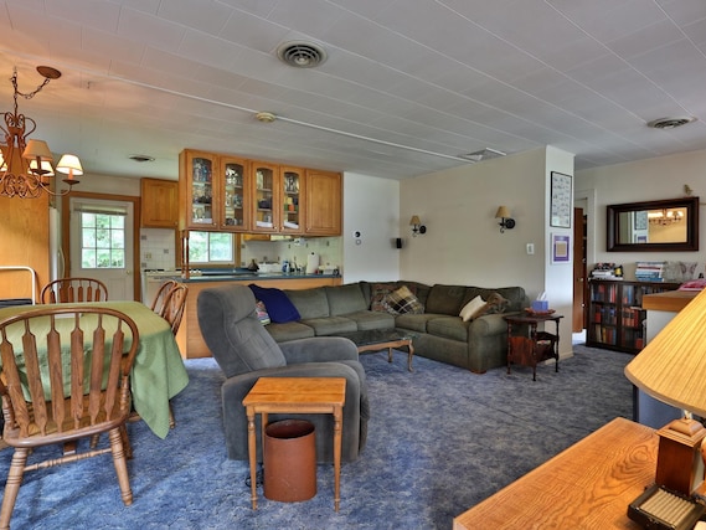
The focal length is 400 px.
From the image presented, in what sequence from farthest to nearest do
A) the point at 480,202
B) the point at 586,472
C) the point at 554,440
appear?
the point at 480,202 > the point at 554,440 > the point at 586,472

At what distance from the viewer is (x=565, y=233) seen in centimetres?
453

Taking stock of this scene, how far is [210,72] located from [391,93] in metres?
1.26

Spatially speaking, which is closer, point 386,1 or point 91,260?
point 386,1

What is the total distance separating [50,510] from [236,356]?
1.02 metres

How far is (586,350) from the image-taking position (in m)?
4.89

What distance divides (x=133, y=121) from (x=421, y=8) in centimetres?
274

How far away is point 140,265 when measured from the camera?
6166 mm

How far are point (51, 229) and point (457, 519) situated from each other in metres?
4.90

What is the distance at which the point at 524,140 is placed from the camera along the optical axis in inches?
160

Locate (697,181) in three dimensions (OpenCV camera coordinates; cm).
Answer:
(379, -91, 440)

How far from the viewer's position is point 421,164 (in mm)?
5119

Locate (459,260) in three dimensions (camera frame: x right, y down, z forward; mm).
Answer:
(1418, -65, 5283)

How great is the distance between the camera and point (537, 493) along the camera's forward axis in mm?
949

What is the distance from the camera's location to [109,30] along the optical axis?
2.06m

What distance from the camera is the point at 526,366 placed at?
4089 millimetres

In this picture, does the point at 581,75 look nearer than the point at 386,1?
No

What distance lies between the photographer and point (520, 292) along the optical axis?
4375mm

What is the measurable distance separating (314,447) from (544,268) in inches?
136

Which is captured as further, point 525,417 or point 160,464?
point 525,417

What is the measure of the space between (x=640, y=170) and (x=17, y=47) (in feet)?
19.6

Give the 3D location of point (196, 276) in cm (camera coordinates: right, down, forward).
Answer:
(-194, 14, 487)

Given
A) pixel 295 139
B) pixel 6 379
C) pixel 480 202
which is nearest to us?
pixel 6 379
